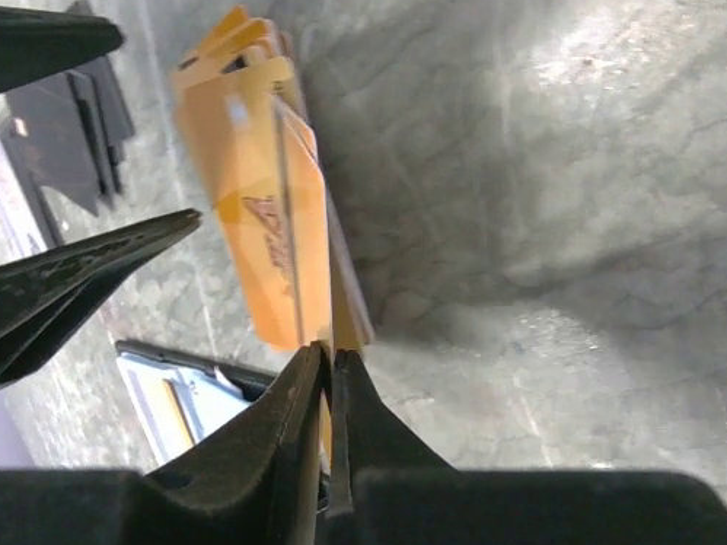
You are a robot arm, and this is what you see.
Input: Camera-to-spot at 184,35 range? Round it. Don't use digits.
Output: Twenty centimetres.
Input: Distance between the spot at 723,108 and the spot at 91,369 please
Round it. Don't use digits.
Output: Forty-two centimetres.
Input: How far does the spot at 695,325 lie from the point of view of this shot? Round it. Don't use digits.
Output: Twelve centimetres.
